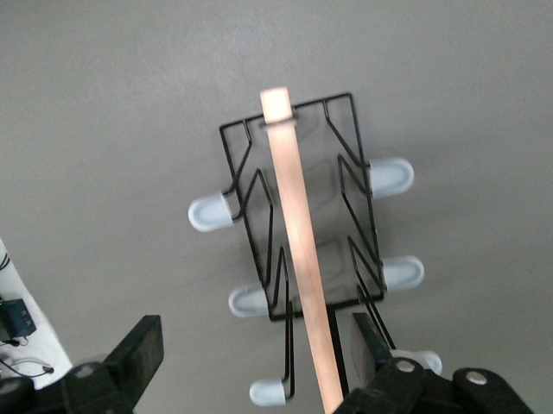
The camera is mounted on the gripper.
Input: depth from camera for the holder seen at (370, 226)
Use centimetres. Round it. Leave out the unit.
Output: 35
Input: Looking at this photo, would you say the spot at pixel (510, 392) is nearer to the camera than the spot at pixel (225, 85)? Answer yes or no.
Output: Yes
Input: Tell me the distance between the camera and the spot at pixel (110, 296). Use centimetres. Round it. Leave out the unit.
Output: 39
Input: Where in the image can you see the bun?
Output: Not found
